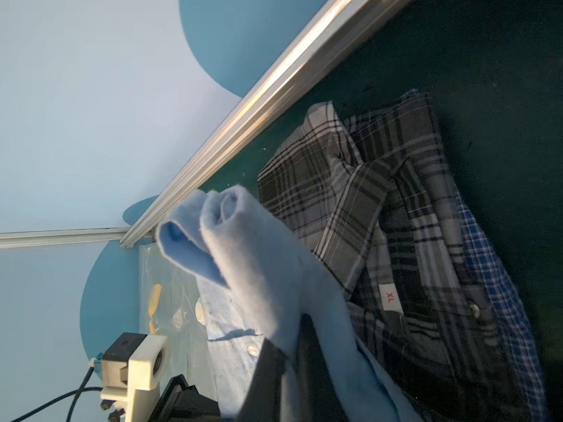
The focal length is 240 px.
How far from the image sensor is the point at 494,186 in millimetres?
180

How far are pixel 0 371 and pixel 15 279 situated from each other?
0.22 metres

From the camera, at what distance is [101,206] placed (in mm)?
607

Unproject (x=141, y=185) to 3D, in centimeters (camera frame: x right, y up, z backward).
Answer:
(-31.5, 5.4, -52.7)

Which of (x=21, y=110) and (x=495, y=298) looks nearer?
(x=495, y=298)

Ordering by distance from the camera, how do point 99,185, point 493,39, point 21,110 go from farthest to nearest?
point 99,185 > point 21,110 > point 493,39

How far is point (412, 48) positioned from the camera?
221mm

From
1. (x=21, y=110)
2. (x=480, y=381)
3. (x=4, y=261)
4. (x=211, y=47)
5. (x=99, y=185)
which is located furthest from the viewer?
(x=4, y=261)

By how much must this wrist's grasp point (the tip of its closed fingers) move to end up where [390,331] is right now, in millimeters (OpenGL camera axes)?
(85, -37, -89)

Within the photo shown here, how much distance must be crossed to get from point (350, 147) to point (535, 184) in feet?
0.43

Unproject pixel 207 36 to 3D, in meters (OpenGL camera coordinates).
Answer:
(-0.071, 0.156, -0.221)

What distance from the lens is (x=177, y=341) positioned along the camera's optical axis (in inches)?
24.54

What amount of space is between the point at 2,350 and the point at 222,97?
0.88 meters

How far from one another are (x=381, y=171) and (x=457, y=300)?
3.74 inches

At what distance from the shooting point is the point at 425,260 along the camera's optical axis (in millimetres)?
166

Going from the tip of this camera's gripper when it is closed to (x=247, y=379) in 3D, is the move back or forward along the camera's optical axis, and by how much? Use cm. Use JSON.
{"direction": "forward", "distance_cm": 6.4}

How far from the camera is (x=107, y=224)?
755 mm

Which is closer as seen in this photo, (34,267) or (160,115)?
(160,115)

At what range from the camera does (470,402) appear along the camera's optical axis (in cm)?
15.1

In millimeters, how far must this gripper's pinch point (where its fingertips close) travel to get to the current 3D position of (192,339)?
555

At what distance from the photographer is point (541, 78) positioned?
16.3 cm

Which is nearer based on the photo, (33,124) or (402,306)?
(402,306)

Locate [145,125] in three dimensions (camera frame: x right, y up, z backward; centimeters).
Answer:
(-19.7, 11.6, -33.6)

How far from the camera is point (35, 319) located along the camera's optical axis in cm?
67.3

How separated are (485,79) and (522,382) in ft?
0.65

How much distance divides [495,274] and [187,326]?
605 millimetres

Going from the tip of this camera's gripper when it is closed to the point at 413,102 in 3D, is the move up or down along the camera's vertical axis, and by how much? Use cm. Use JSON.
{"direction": "up", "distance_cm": 12.9}
